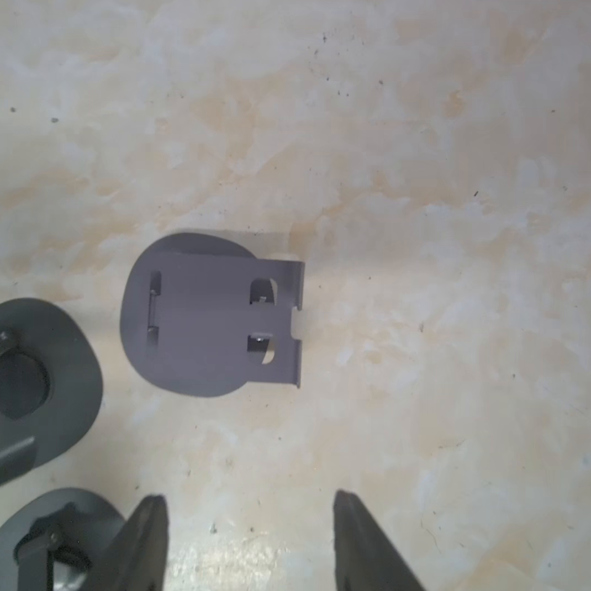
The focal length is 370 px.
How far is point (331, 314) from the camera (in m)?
0.206
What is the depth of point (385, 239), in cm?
20.9
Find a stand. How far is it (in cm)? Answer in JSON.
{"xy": [212, 315], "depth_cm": 18.6}
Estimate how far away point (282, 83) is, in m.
0.209
